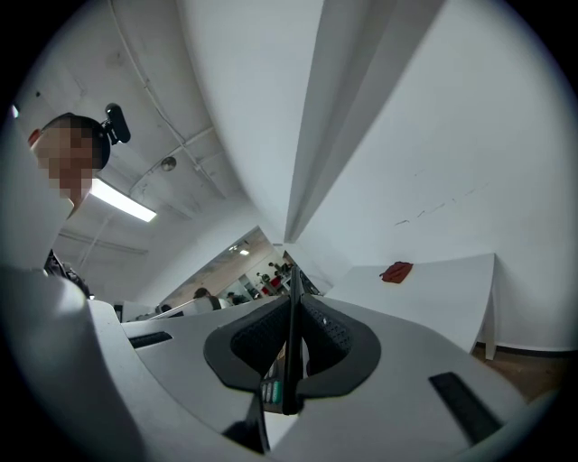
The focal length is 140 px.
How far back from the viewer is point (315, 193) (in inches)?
34.95

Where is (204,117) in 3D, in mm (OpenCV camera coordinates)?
(-1023, -1322, 1191)

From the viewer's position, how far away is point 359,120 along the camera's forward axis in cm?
34.3

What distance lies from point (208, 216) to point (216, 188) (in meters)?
0.631

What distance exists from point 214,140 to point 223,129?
59.8cm

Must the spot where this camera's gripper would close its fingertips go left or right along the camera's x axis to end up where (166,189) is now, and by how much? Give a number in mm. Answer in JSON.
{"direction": "left", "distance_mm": 1900}

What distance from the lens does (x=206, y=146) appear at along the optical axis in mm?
1530

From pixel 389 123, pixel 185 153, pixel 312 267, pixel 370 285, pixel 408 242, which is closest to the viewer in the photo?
pixel 389 123

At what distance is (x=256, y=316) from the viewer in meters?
0.072

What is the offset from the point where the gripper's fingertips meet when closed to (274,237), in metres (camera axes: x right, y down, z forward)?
(-0.312, 0.114, 2.469)

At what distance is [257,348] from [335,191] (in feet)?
2.452

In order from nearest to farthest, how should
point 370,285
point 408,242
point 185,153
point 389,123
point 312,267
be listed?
point 389,123 → point 408,242 → point 370,285 → point 185,153 → point 312,267

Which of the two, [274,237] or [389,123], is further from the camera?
[274,237]

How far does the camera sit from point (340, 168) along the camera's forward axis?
56.9 centimetres

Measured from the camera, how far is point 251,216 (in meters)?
2.699

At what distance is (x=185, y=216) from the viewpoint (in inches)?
94.42

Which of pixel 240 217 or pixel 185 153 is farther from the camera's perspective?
pixel 240 217

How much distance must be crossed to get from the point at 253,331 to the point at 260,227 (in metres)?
2.646

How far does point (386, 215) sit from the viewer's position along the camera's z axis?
518 millimetres

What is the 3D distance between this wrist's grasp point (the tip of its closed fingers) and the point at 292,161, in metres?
0.610

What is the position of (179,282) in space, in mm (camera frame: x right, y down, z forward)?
(-2127, 1030, 2081)

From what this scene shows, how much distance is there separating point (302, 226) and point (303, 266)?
1.167m

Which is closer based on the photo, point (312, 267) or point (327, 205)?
point (327, 205)

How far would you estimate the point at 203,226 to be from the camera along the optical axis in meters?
2.511

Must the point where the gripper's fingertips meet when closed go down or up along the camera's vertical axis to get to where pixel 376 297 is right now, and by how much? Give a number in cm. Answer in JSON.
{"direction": "down", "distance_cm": 28.0}

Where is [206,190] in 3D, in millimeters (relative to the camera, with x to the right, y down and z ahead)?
(-1601, -724, 2302)

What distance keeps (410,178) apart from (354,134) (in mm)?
240
